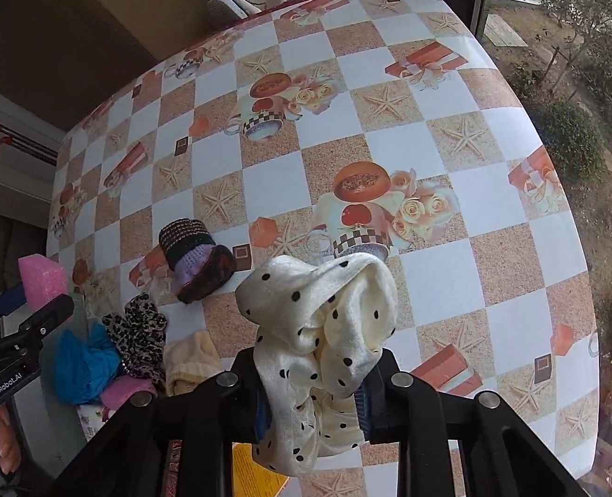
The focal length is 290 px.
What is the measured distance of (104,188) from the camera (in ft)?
1.19

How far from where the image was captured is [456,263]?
0.738 ft

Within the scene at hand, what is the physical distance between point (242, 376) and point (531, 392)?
261 mm

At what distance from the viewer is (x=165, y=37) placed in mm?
498

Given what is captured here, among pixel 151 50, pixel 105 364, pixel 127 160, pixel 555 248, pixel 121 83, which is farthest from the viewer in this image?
pixel 121 83

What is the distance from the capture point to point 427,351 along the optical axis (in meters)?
0.22

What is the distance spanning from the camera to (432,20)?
0.27 m

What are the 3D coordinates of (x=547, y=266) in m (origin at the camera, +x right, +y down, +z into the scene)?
(0.222, 0.016, 0.197)

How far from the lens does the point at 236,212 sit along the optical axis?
0.948ft

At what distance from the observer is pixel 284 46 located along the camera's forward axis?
32.0cm

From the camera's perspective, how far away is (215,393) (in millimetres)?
71

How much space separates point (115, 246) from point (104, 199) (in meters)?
0.09

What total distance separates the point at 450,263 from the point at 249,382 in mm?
205

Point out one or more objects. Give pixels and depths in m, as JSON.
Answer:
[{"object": "table", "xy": [476, 258], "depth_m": 0.221}, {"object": "dotted scrunchie", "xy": [322, 333], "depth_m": 0.088}]

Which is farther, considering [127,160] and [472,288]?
[127,160]

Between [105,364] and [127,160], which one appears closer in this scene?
[105,364]

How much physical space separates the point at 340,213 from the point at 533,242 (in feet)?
0.62

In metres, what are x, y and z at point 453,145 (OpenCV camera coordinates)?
(0.143, -0.101, 0.243)
